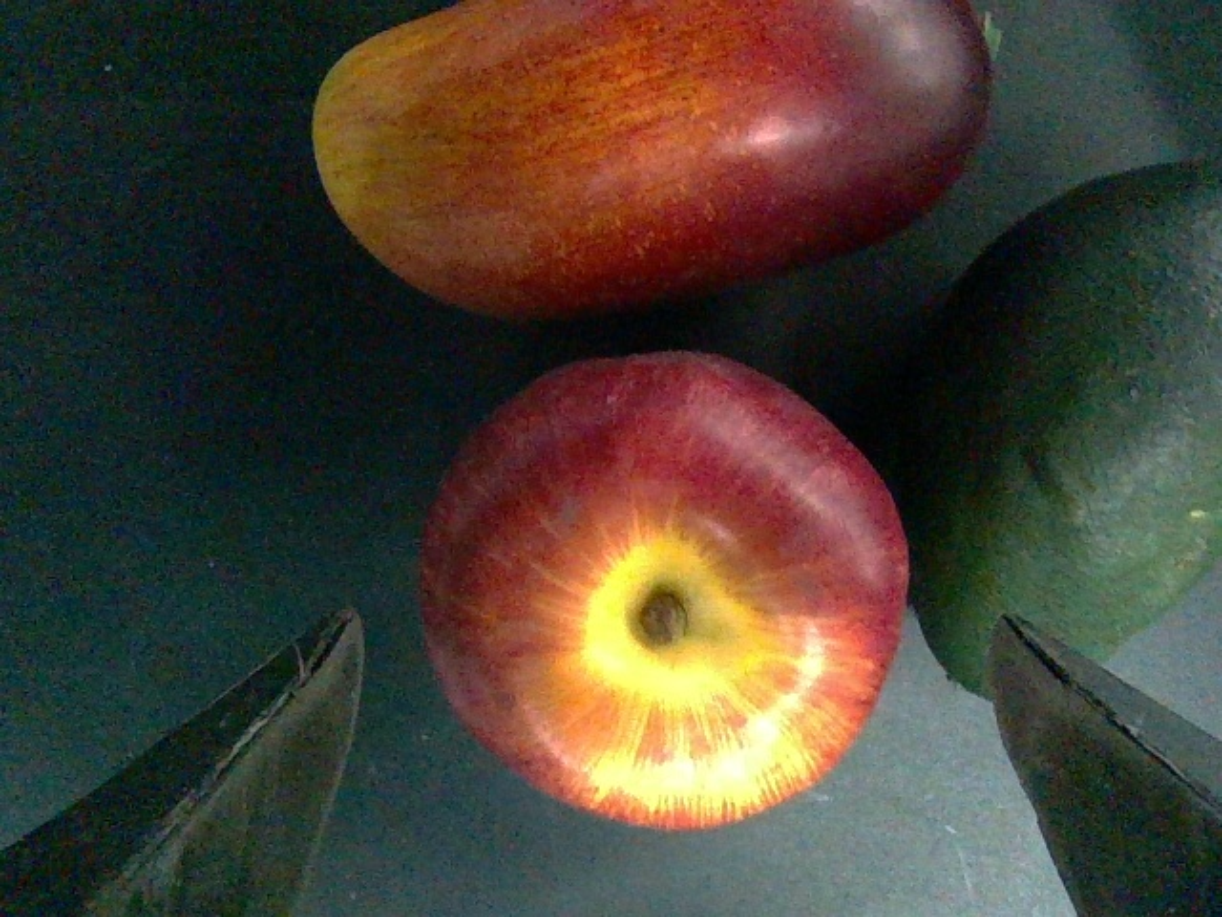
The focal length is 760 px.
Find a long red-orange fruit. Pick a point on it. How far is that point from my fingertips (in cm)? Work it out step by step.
Where the fingertips would meet: at (671, 638), depth ≈ 10.0 cm
Long red-orange fruit: at (648, 146), depth ≈ 11.0 cm
Ahead = object depth - fingertip depth = 11.0 - 10.0 = 1.0 cm
Right of the fingertips ≈ -0.3 cm
Down from the fingertips ≈ -6.9 cm
Straight-line distance = sqrt(ahead^2 + right^2 + down^2) = sqrt(1.0^2 + (-0.3)^2 + (-6.9)^2) = 7.0 cm
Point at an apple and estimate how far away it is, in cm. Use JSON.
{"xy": [665, 591], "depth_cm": 9.9}
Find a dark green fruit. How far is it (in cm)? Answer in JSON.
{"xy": [1081, 423], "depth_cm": 11.1}
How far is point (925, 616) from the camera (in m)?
0.136
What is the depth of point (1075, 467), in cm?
11.2
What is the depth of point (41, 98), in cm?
17.1
